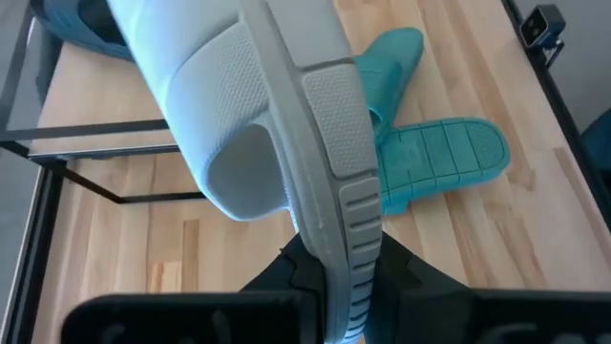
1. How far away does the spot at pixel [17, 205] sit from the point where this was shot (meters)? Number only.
0.423
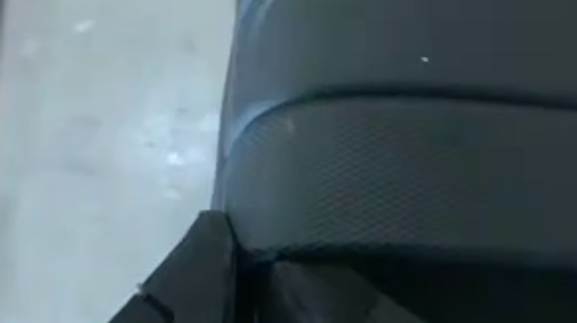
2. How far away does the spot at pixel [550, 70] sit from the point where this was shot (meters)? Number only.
0.102
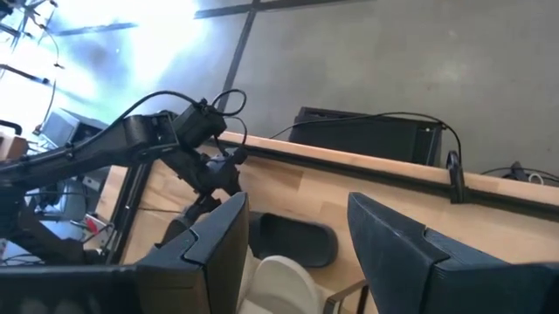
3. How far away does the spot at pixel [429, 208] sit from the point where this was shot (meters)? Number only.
0.446
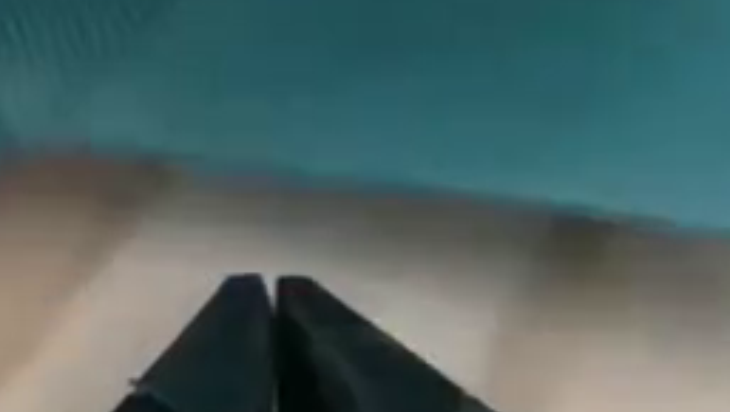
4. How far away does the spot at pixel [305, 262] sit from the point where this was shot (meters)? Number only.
0.133
